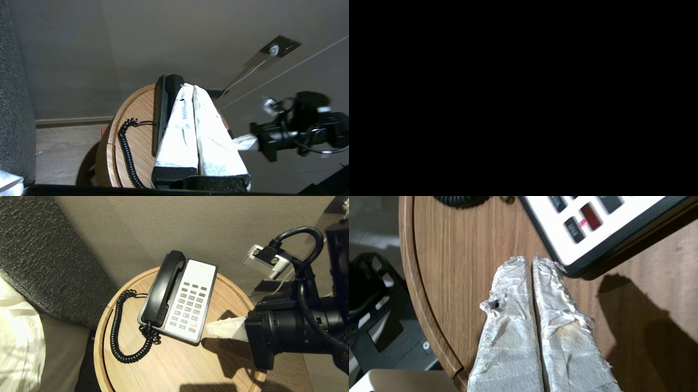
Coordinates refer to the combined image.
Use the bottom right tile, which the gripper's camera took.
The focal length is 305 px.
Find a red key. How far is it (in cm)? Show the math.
Pixel: (590, 217)
Endpoints: (583, 206), (597, 227)
Size in the image = √((597 - 583)² + (227 - 206)²) = 25 px
Physical size ≈ 1.5 cm
Distance from the camera = focal length · physical size / size in the image = 305 · 1.5 / 25 = 18.3 cm
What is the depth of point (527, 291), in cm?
10.0
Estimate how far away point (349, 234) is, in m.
0.599
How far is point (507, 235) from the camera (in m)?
0.249
